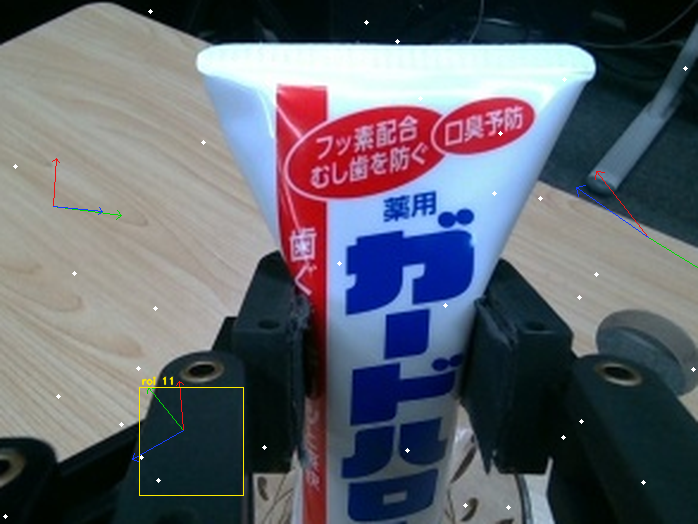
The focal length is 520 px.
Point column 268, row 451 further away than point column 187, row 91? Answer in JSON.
{"estimate": false}
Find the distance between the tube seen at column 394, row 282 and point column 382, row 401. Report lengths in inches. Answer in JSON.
{"estimate_in": 0.9}
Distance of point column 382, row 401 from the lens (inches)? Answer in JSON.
{"estimate_in": 3.5}
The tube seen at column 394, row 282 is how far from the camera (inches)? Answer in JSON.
{"estimate_in": 3.2}
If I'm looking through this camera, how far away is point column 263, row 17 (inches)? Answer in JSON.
{"estimate_in": 54.1}
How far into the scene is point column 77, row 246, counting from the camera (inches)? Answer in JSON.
{"estimate_in": 12.0}
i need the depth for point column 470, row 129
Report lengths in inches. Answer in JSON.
{"estimate_in": 2.9}
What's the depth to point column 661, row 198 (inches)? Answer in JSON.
{"estimate_in": 48.6}
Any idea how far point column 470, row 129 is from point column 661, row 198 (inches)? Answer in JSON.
{"estimate_in": 54.0}
